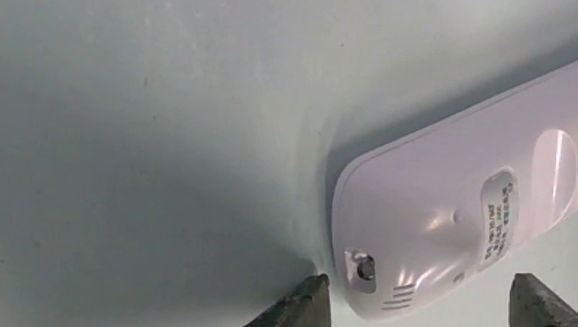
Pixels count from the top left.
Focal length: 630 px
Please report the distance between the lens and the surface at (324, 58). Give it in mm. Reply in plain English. I'd say 128 millimetres.
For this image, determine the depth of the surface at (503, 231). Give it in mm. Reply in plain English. Depth: 146 millimetres.
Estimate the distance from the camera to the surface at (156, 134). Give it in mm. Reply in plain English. 115 millimetres or so.
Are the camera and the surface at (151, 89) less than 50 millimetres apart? nope
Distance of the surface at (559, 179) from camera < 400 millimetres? yep
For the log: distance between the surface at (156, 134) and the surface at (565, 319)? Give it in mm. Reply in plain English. 79 millimetres
